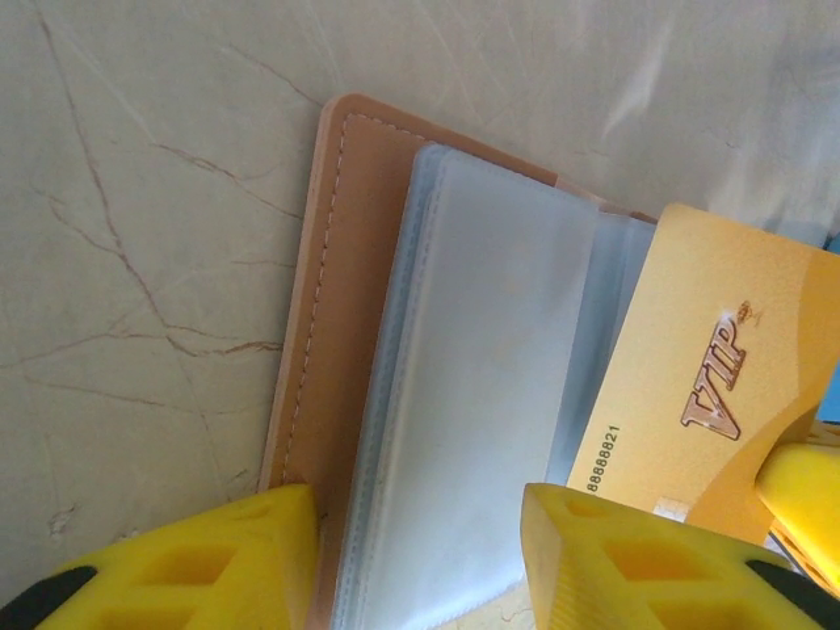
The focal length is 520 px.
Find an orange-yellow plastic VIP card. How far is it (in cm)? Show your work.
Pixel: (727, 353)
Edge pixels: (619, 341), (815, 410)
Size in pixels = sqrt((815 - 619)**2 + (410 - 341)**2) = 208 px
Actual size ~ 5.3 cm
Depth = focal length * actual size / size in pixels = 520 * 5.3 / 208 = 13.2 cm
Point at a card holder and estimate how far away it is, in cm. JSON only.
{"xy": [491, 263], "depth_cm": 9.8}
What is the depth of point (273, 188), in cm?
8.0
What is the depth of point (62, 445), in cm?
6.8
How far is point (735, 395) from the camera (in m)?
0.124
